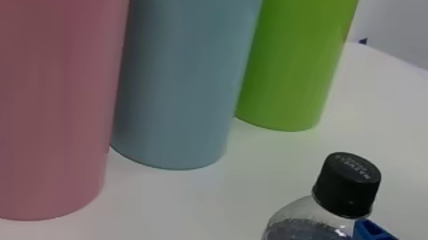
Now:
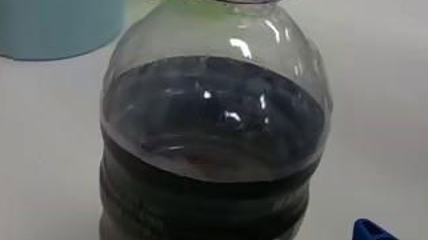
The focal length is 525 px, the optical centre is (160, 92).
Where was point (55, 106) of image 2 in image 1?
[180, 209]
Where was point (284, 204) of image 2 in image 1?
out of view
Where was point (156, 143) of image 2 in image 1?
out of view
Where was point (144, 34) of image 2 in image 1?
[292, 216]
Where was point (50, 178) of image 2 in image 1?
out of view
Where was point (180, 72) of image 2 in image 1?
out of view
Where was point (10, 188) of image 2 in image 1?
out of view
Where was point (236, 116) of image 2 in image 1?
out of view
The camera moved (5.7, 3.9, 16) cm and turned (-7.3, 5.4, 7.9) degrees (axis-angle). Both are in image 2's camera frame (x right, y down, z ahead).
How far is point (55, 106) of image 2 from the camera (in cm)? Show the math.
In image 1: (180, 209)
Lens distortion: small
Without the rotation = (180, 209) rotated by (7.3, -5.4, -7.9) degrees = (142, 140)
Shift in x = 142 - 55 = 87 px
Pixels from centre = 142 - 160 = -18 px
Depth = (focal length * move right - pixels from centre * move ahead) / shift = (525 * 5.7 - (-18) * 16) / 87 = (2992.5 - (-288)) / 87 = 3280.5 / 87 = 37.7 cm
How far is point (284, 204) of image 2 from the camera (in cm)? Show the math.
In image 1: out of view, so can't triangulate
Depth by eye ≈ 14.9 cm
